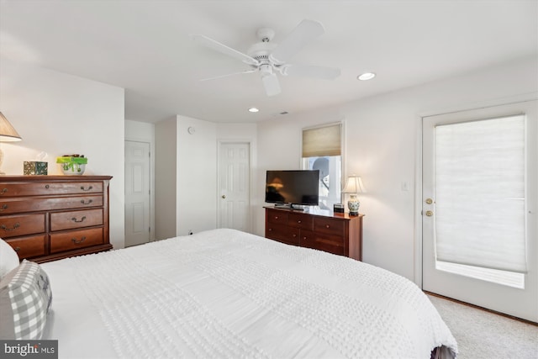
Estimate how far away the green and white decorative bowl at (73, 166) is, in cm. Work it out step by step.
Edge pixels: (56, 162), (87, 161)
Real size: about 32.2 cm
Size in pixels = sqrt((87 - 56)^2 + (162 - 161)^2) = 31 px
Focal length: about 220 px
Distance = focal length * real size / size in pixels = 220 * 32.2 / 31 = 228.5 cm
